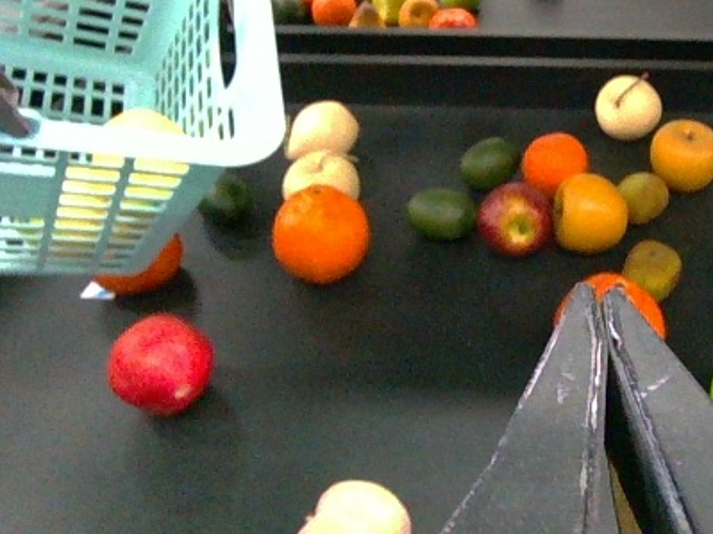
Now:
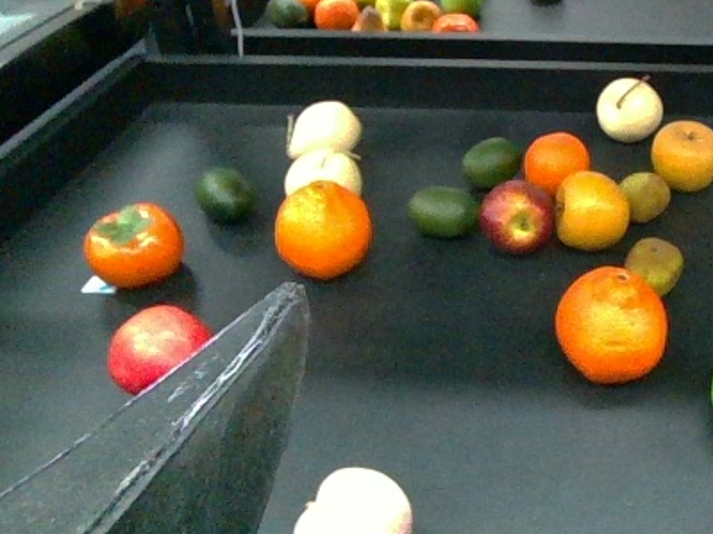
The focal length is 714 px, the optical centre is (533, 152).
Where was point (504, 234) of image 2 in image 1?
[503, 238]
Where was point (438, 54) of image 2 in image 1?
[436, 51]
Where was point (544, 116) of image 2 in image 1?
[542, 115]
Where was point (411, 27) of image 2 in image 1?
[409, 23]
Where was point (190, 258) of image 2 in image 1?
[188, 263]
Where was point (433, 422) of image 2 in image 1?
[432, 430]
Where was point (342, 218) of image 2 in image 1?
[340, 223]
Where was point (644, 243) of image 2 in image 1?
[642, 247]
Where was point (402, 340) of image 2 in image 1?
[401, 346]
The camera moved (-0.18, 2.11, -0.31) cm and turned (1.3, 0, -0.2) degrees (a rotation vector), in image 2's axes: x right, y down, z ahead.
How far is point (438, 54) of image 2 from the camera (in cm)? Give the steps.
Same point in image 1: (436, 51)
Lens distortion: small
Without the rotation = (436, 51) rotated by (-1.3, 0, 0.2) degrees = (437, 67)
Disparity in y = 67 − 54 = 13 px
Pixels from centre = 67 − 152 = -85 px
Depth = (focal length × move down − pixels from centre × move ahead) / disparity = (714 × 2.11 − (-85) × (-0.31)) / 13 = (1506.54 − 26.35) / 13 = 1480.19 / 13 = 113.9 cm
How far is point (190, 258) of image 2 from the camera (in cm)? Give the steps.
Same point in image 1: (188, 263)
Lens distortion: small
Without the rotation = (188, 263) rotated by (-1.3, 0, 0.2) degrees = (186, 278)
Disparity in y = 278 − 258 = 20 px
Pixels from centre = 278 − 152 = 126 px
Depth = (focal length × move down − pixels from centre × move ahead) / disparity = (714 × 2.11 − 126 × (-0.31)) / 20 = (1506.54 − (-39.06)) / 20 = 1545.6 / 20 = 77.3 cm
